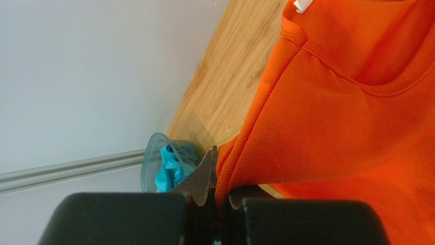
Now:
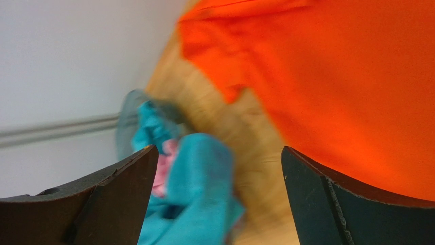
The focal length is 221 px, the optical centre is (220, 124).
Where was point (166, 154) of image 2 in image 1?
hidden
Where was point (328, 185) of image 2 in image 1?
on the gripper
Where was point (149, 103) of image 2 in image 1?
[170, 147]
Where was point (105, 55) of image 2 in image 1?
[133, 100]
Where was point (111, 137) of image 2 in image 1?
[138, 172]
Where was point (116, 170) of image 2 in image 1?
on the gripper
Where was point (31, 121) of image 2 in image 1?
[69, 159]
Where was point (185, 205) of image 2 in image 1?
out of view
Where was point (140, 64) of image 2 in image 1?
[165, 105]
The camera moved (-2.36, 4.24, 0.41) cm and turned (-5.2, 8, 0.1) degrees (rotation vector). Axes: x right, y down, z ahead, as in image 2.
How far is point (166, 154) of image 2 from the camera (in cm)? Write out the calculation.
In image 1: hidden, so can't triangulate
Depth: about 37.9 cm
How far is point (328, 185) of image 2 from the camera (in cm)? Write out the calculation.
In image 1: it moves with the camera, so can't triangulate
Depth: about 8.5 cm
